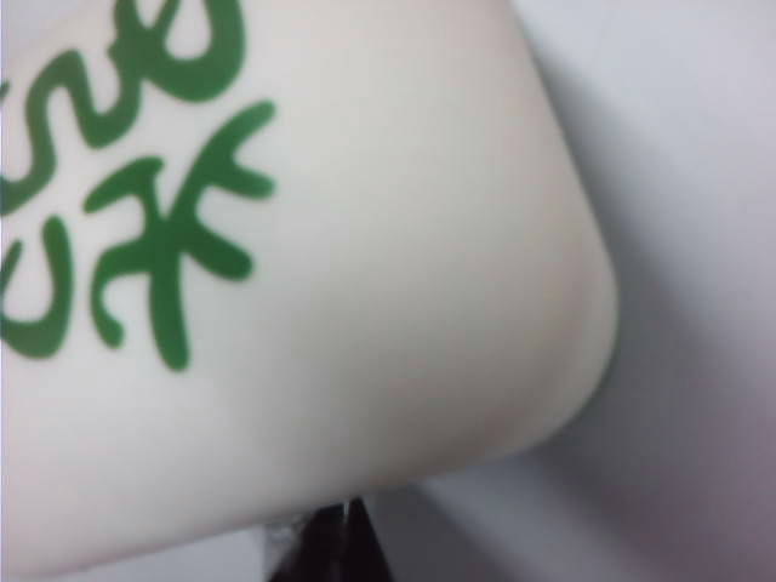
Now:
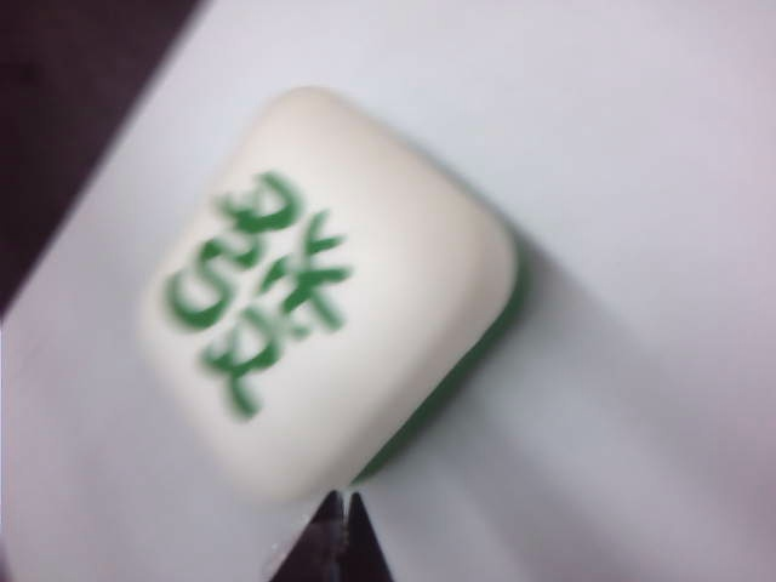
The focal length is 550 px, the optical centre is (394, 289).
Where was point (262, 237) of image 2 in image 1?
moved
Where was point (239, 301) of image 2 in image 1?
moved
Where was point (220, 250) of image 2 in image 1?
moved
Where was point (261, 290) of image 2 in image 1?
moved
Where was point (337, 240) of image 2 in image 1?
moved
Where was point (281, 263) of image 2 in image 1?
moved
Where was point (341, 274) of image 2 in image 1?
moved
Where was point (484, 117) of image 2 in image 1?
out of view
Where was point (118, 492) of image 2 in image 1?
out of view
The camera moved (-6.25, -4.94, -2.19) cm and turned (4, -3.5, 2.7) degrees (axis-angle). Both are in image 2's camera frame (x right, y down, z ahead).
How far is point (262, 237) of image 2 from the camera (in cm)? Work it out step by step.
Match in image 1: it moved, so can't triangulate
Estimated depth: about 13.7 cm
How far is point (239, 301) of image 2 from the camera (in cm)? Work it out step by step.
Match in image 1: it moved, so can't triangulate
Estimated depth: about 13.8 cm
